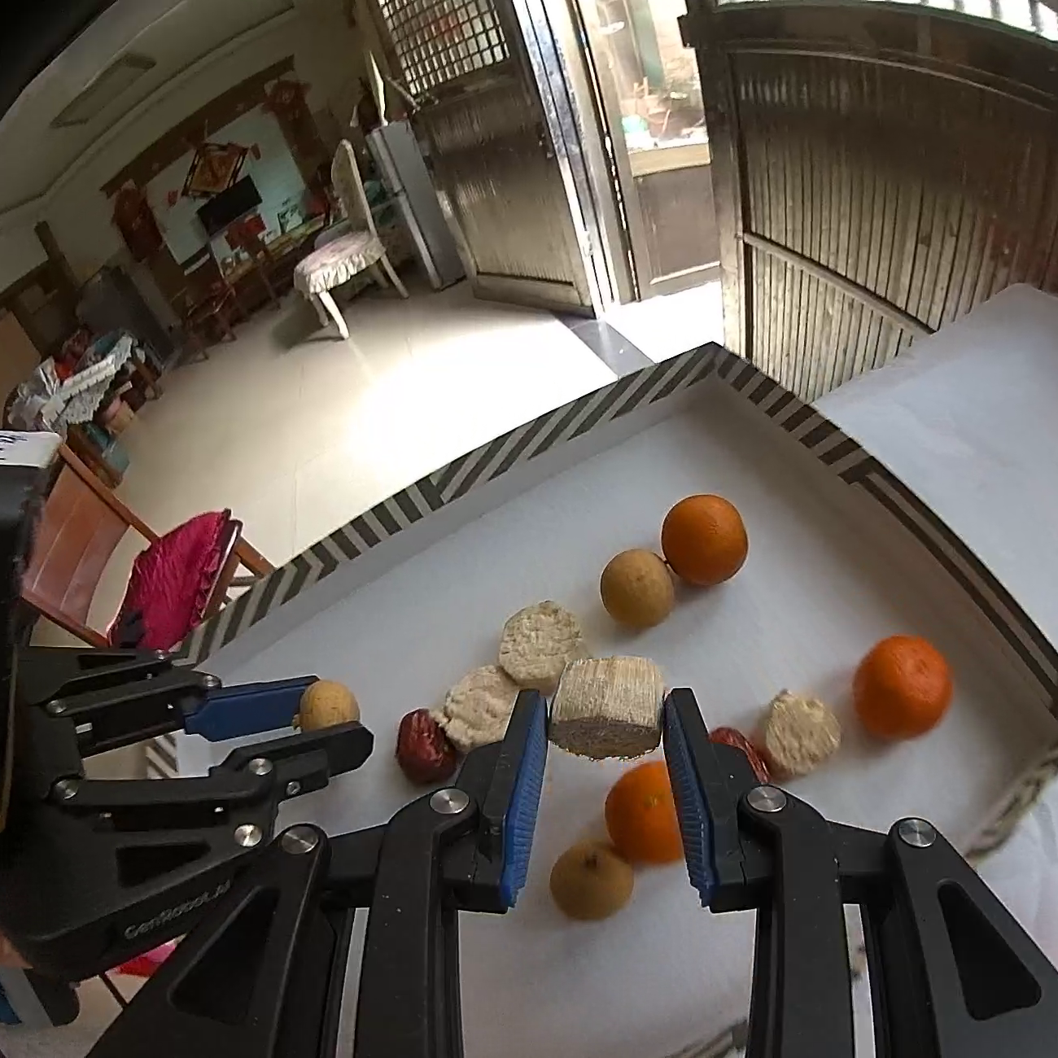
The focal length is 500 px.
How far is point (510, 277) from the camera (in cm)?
186.8
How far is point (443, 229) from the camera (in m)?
1.945
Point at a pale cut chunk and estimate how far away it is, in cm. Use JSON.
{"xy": [609, 717], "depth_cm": 11.0}
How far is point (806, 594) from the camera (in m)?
0.174
